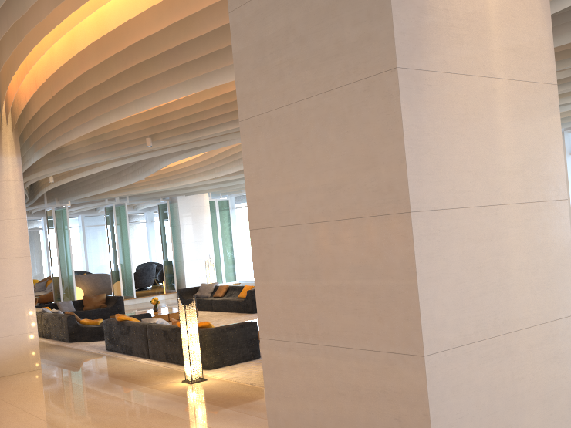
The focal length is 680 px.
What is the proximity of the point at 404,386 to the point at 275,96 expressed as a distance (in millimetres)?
1647

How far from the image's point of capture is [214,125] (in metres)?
10.5

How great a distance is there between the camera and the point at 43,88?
29.7ft

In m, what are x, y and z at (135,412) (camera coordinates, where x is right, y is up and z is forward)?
(-1.68, -2.23, 7.62)

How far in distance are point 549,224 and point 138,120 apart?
8.45 m

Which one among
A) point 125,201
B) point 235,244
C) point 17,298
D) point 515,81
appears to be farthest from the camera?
point 235,244

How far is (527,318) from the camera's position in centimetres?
339

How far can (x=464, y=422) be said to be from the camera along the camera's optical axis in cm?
304

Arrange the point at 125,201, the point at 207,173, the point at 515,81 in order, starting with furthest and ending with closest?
the point at 125,201 > the point at 207,173 > the point at 515,81

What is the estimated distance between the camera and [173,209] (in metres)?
24.1

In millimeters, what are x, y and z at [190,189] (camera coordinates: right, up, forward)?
(-3061, 795, 22277)

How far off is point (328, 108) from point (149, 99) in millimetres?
5396

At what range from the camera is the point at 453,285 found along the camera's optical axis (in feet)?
10.1

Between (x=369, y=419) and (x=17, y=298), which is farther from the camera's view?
(x=17, y=298)

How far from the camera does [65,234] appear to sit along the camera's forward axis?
2200 centimetres

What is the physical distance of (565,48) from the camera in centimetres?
796

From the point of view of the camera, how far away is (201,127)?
35.0ft

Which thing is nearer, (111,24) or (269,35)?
(269,35)

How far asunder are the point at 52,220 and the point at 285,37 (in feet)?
64.2

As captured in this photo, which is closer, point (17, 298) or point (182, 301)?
point (17, 298)

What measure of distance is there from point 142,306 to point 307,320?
1880 centimetres

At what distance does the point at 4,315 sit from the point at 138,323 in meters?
2.11

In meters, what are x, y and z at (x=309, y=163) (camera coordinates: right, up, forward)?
(0.12, 0.25, 3.47)
